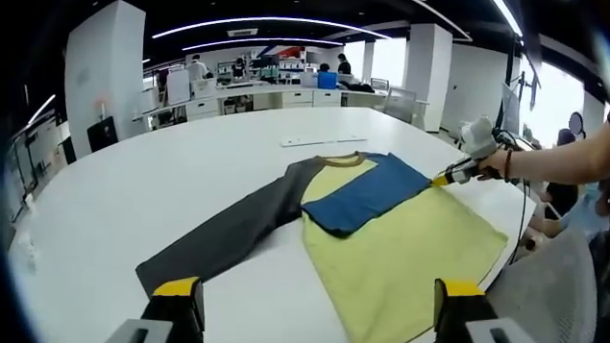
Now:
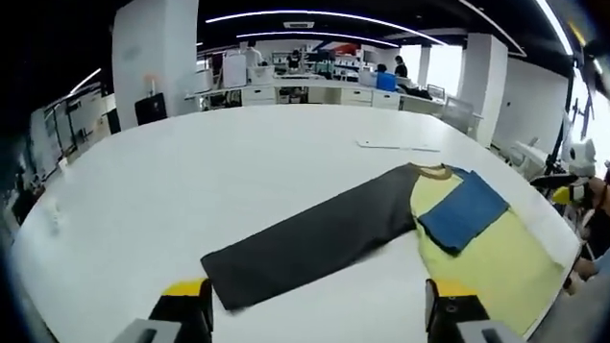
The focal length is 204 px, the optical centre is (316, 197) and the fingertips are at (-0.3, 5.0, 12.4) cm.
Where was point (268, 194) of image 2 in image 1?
[194, 202]
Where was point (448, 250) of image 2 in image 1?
[333, 233]
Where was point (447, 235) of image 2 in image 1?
[337, 219]
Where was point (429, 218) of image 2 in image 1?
[319, 205]
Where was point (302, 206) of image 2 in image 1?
[218, 208]
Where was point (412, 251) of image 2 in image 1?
[300, 237]
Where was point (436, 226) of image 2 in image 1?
[326, 211]
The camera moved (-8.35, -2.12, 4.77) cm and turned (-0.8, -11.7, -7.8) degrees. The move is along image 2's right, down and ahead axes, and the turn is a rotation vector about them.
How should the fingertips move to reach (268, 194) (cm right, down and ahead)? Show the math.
Same point in image 1: (194, 202)
Lens distortion: too large to triangulate
Depth by eye: about 34.4 cm
Right of the camera: about -8.3 cm
Down from the camera: about -0.4 cm
Offset = (right, down, depth) - fingertips = (-8.3, -0.4, 34.4) - (-0.3, 5.0, 12.4) = (-8.0, -5.4, 22.0) cm
If I closed now, would that point be between the fingertips? no
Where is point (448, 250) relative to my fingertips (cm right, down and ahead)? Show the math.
Same point in image 1: (333, 233)
Lens distortion: too large to triangulate
Depth by eye: about 24.7 cm
Right of the camera: about 19.4 cm
Down from the camera: about 7.8 cm
Offset = (right, down, depth) - fingertips = (19.4, 7.8, 24.7) - (-0.3, 5.0, 12.4) = (19.7, 2.8, 12.3) cm
If I closed now, would that point be between the fingertips? no
